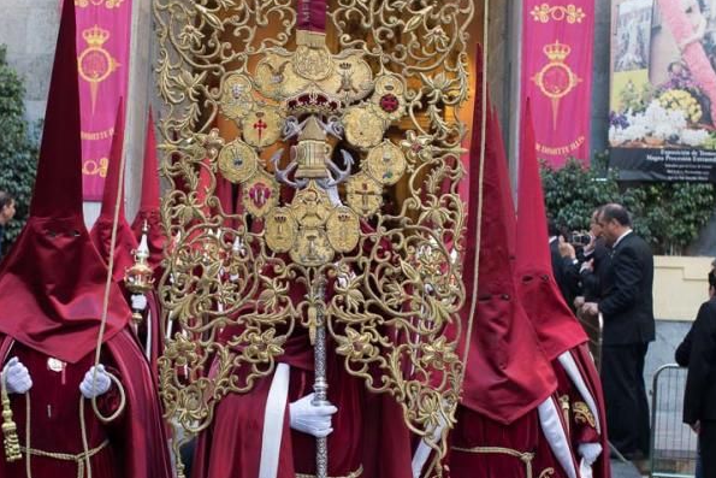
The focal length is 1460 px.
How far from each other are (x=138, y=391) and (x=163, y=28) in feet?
5.58

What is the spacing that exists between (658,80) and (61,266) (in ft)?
36.3

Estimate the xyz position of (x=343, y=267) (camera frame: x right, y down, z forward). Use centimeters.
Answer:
(-5, 11, 531)

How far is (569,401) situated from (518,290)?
53cm

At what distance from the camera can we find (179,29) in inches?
219

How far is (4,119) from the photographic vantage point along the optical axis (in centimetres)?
1568

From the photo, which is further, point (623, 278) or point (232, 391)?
point (623, 278)

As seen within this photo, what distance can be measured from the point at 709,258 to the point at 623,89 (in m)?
2.05

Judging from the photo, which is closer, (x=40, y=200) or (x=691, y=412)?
(x=40, y=200)

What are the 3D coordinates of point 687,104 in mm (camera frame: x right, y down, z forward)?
(3590, -1469, 15995)

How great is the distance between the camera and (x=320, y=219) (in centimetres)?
530

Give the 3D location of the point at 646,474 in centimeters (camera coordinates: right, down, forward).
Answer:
(211, 172, 1074)

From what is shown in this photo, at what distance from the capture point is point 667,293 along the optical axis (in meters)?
15.6

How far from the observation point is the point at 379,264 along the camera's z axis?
210 inches

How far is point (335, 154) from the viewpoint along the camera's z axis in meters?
5.53

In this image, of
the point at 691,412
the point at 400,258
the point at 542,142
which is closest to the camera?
the point at 400,258

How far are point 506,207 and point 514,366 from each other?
2.19ft

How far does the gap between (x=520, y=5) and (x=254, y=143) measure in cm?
1132

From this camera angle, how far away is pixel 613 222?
35.3ft

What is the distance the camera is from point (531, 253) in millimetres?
6549

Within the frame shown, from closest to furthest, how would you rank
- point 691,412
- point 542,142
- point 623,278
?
point 691,412, point 623,278, point 542,142

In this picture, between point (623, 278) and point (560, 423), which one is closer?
point (560, 423)

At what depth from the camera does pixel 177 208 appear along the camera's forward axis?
17.7ft
